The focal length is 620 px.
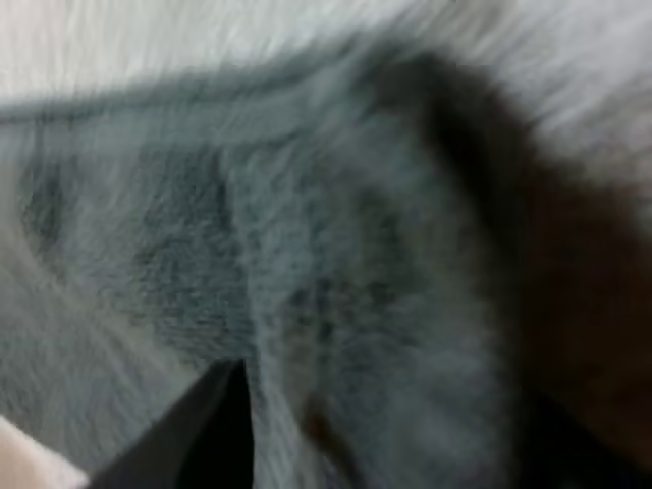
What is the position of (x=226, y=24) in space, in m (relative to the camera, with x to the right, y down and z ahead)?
(-0.023, -0.050, 0.136)

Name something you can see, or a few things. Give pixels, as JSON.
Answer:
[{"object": "cloth", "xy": [335, 276]}]

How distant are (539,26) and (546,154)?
19 millimetres

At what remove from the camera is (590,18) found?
0.085m

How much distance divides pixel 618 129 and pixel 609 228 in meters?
0.015

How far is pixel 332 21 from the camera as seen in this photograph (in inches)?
4.61

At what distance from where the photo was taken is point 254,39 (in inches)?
5.20

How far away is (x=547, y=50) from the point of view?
3.54 inches

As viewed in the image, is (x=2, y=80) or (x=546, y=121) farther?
(x=2, y=80)

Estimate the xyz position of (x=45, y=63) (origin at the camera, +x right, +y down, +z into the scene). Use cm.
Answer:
(-9.2, -6.1, 19.9)

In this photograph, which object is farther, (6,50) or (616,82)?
(6,50)

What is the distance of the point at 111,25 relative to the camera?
0.166 metres

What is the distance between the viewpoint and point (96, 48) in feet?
0.576

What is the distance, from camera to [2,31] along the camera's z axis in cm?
21.0

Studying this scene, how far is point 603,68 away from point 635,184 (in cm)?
1.7

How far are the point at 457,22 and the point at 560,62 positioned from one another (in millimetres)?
19

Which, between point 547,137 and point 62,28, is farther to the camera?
point 62,28

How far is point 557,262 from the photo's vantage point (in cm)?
10.2
